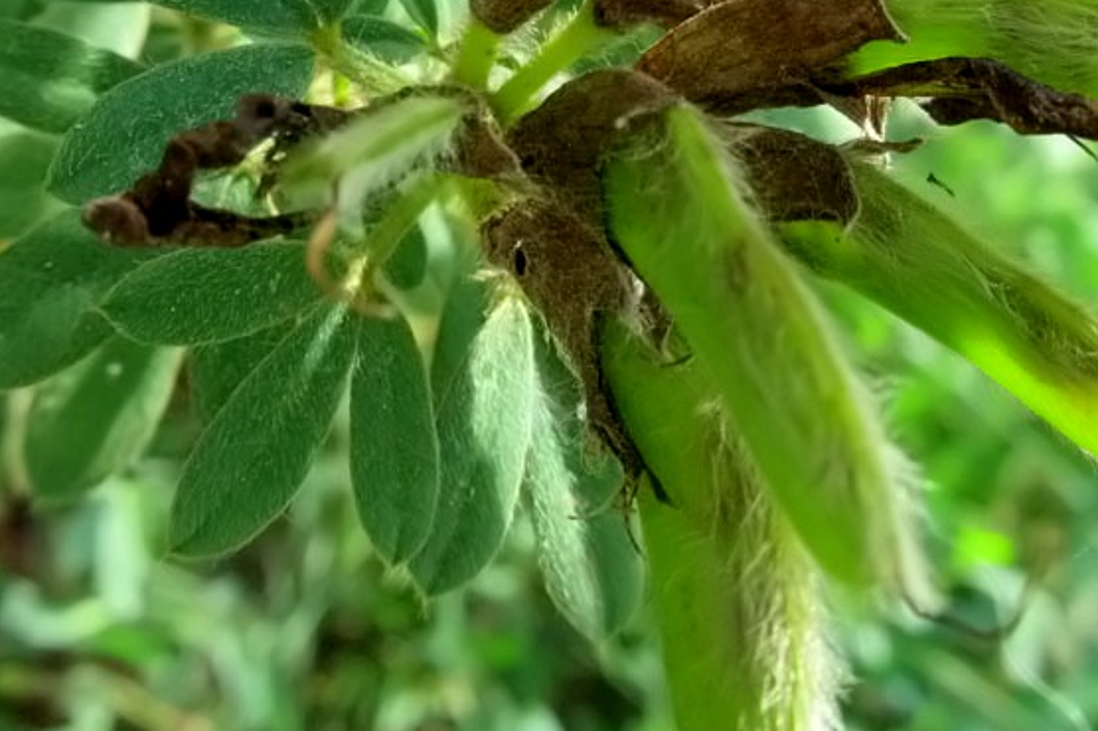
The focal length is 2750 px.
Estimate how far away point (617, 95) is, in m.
0.11
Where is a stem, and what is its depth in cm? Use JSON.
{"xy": [548, 66], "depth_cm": 12.0}
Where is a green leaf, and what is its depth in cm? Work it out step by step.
Pixel: (478, 431)
Endpoints: (459, 585), (482, 281)
Size in pixels = sqrt((482 - 459)^2 + (585 - 281)^2) = 305 px
Real size ≈ 1.4 cm
Depth = focal length * real size / size in pixels = 2750 * 1.4 / 305 = 12.6 cm
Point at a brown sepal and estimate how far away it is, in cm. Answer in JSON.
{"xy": [996, 99], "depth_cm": 11.4}
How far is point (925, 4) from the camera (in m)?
0.12
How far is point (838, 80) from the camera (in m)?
0.12
